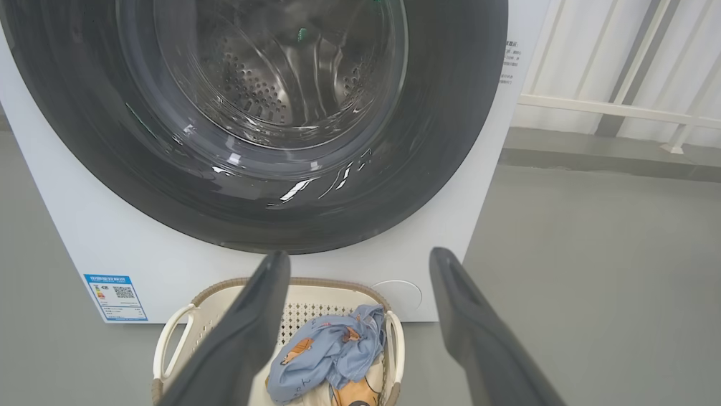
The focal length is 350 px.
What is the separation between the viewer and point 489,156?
0.448 metres

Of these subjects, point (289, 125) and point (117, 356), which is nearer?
point (289, 125)

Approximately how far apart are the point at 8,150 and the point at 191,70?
1.012m

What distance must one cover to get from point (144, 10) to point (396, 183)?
31.4 centimetres

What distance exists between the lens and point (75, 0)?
30.6cm

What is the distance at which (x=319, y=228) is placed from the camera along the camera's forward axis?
1.454 feet

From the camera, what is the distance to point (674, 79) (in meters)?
1.147

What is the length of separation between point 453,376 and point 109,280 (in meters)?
0.541

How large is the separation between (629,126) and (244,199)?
4.960 ft

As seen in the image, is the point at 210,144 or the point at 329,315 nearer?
the point at 210,144

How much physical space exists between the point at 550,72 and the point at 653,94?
0.383 metres

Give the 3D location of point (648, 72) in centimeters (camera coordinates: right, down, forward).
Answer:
(99.8, -45.0, 117.1)

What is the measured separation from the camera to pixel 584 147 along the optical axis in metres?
1.256

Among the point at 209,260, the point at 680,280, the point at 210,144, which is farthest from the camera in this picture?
the point at 680,280

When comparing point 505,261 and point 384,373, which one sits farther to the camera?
point 505,261

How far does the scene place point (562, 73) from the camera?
1.224m

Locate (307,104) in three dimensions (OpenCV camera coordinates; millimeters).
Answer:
(-67, -124, 447)

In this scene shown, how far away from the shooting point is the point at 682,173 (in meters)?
1.217

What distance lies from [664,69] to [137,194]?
156.6 cm

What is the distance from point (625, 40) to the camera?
3.773ft

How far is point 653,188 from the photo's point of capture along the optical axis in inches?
45.46

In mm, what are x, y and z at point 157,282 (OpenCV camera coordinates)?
(-300, 117, 529)

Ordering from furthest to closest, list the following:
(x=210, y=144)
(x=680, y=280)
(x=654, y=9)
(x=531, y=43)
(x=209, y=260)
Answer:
(x=654, y=9) → (x=680, y=280) → (x=209, y=260) → (x=210, y=144) → (x=531, y=43)
